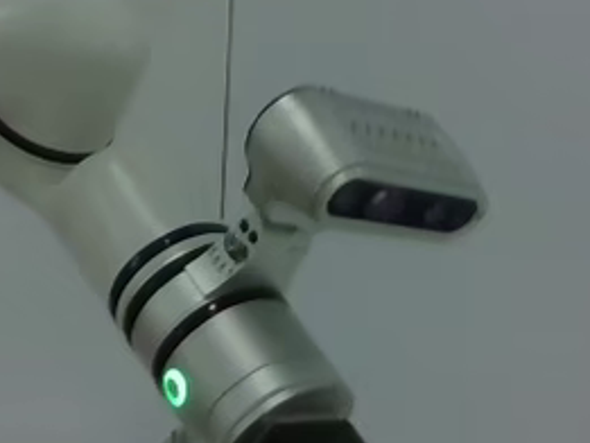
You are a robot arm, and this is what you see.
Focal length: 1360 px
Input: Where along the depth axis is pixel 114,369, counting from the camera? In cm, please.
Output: Estimated at 79.5cm.
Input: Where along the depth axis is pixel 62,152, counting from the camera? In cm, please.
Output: Estimated at 52.3cm.
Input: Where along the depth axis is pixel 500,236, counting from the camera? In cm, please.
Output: Estimated at 81.3cm.
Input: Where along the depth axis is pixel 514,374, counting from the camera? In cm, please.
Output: Estimated at 82.5cm.
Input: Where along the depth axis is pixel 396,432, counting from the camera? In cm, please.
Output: Estimated at 82.1cm.
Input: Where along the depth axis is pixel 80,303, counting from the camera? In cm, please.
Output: Estimated at 78.7cm.
